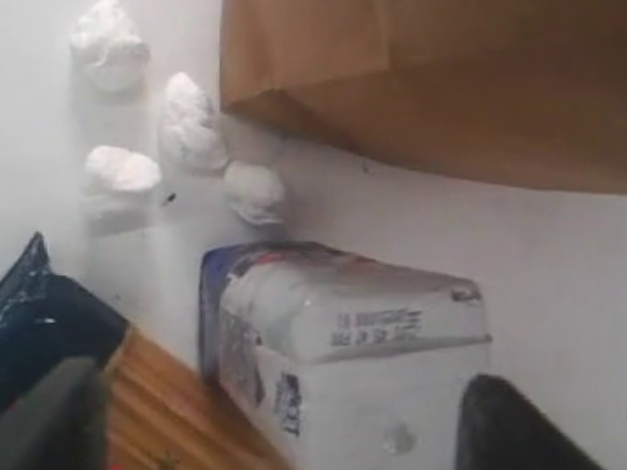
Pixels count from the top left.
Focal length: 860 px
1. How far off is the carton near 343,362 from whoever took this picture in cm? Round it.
Depth: 17 centimetres.
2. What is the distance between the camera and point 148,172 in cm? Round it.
Maybe 27 centimetres.
